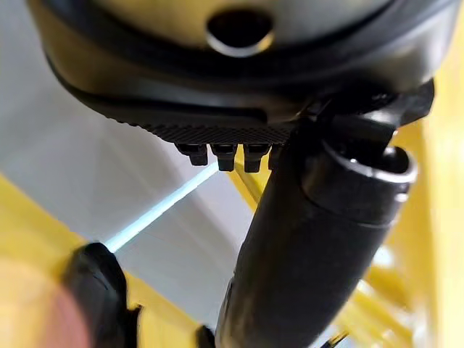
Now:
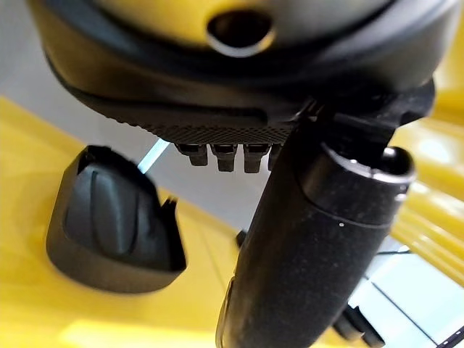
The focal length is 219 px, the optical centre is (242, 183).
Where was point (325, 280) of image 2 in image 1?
on the gripper
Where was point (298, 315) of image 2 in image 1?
on the gripper
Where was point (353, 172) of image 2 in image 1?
on the gripper
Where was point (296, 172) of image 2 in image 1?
on the gripper
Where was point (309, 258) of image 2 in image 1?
on the gripper
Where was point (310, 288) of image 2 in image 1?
on the gripper
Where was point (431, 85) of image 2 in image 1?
on the gripper
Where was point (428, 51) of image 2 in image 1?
on the gripper
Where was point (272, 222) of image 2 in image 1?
on the gripper
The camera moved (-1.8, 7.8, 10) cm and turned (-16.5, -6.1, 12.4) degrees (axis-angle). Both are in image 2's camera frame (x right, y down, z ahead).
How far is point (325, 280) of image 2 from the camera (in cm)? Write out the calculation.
Match in image 1: it moves with the camera, so can't triangulate
Depth ≈ 7.8 cm
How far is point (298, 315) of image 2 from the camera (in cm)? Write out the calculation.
Match in image 1: it moves with the camera, so can't triangulate
Depth ≈ 8.4 cm
